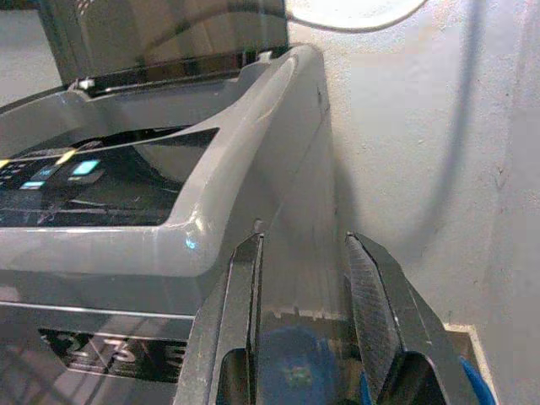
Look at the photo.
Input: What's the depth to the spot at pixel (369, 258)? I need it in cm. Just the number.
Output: 9.4
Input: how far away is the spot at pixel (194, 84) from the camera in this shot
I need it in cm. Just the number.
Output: 51.8
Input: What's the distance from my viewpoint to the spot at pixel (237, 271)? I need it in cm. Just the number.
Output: 8.7
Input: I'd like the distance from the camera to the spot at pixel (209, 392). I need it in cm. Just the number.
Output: 6.3
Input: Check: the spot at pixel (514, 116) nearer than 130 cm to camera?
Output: Yep
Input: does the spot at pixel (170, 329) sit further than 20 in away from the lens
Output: Nope
